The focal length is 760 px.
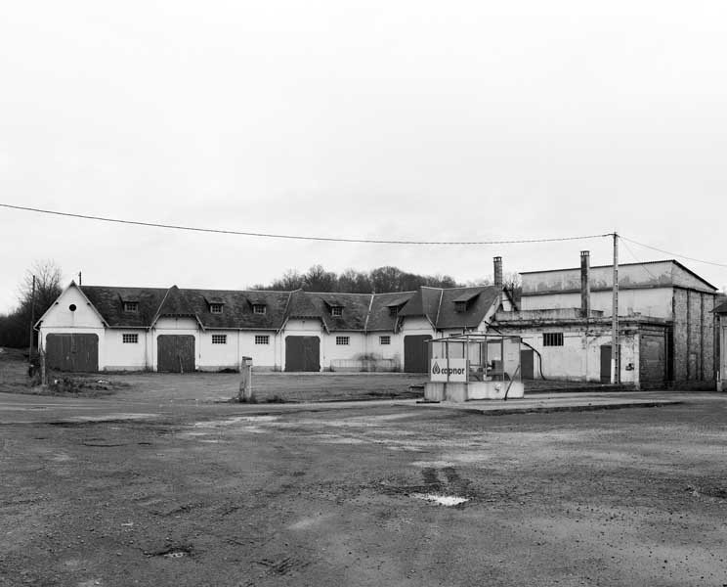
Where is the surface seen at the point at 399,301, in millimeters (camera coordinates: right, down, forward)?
(2767, 644, 59344)

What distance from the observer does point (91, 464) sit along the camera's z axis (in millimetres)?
11617

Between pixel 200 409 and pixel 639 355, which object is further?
pixel 639 355

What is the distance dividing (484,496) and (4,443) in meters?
9.32

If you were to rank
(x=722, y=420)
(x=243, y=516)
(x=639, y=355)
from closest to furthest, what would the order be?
1. (x=243, y=516)
2. (x=722, y=420)
3. (x=639, y=355)

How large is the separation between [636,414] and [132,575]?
20207 millimetres

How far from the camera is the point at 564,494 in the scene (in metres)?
9.37

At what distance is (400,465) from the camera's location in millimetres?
11945

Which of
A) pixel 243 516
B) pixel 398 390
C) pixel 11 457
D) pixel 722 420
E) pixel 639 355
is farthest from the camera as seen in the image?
pixel 639 355

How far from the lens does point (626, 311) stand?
54344mm

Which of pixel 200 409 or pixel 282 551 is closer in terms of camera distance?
pixel 282 551

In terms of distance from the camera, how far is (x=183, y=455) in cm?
1280

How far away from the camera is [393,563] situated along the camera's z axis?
20.9 ft

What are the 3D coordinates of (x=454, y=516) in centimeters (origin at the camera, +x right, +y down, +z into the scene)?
(97, 236, 811)

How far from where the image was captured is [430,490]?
31.6ft

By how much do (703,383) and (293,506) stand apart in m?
46.4

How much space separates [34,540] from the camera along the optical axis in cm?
695

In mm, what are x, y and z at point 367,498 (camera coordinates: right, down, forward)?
(52, 2438, 9109)

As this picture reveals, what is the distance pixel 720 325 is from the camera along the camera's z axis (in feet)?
148

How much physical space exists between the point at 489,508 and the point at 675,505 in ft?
7.08

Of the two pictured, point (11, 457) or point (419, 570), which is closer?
point (419, 570)

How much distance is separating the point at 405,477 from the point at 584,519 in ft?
10.5

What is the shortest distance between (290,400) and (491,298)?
27.9 meters
